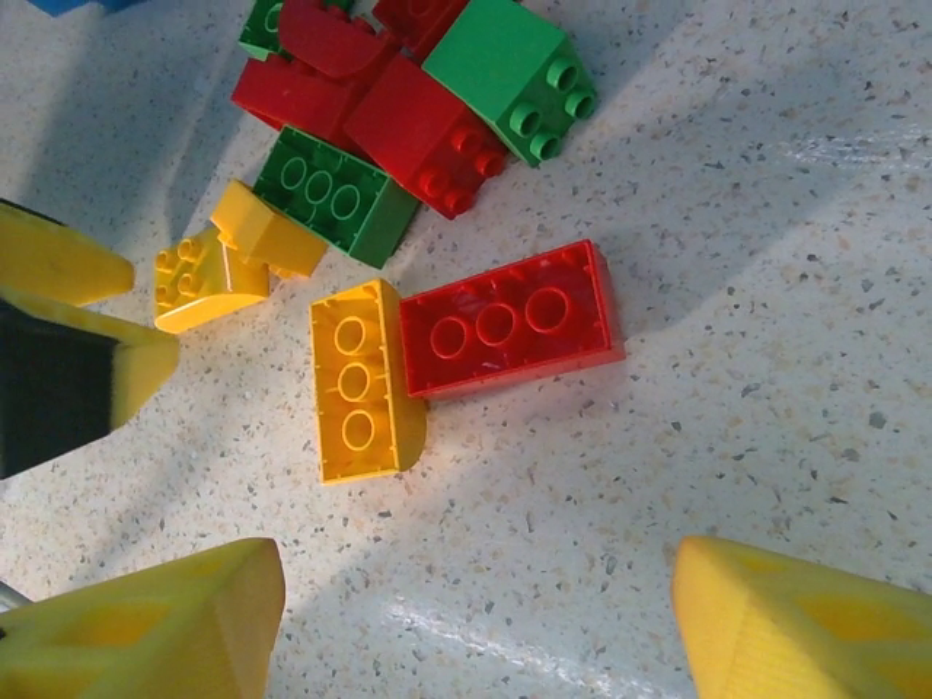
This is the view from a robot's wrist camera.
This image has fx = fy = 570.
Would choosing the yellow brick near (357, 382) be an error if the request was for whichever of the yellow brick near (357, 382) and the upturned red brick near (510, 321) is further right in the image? yes
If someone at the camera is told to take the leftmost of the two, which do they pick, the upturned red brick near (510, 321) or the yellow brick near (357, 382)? the yellow brick
